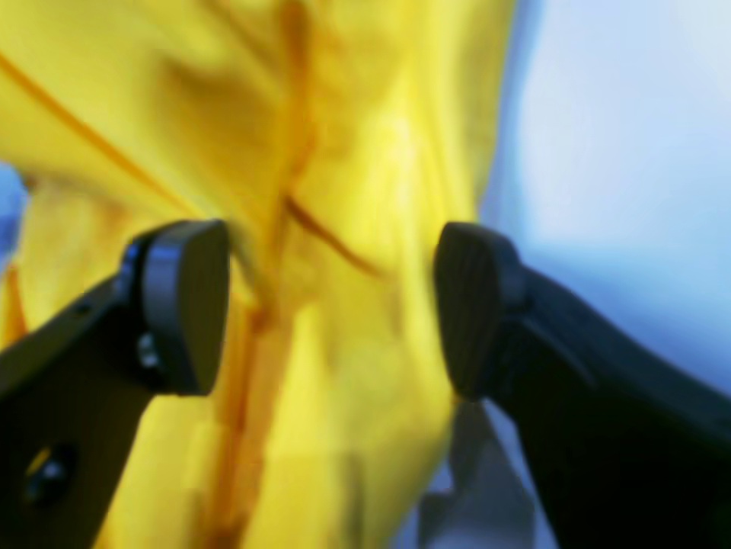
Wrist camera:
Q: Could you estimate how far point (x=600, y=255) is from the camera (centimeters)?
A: It's about 13 centimeters away.
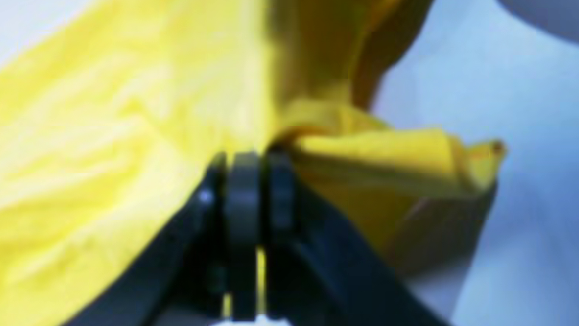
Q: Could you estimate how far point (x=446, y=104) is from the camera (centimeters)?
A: It's about 20 centimeters away.
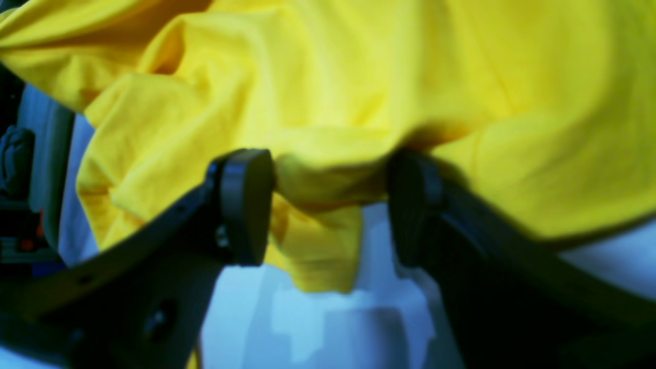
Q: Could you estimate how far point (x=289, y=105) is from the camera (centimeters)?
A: It's about 13 centimeters away.
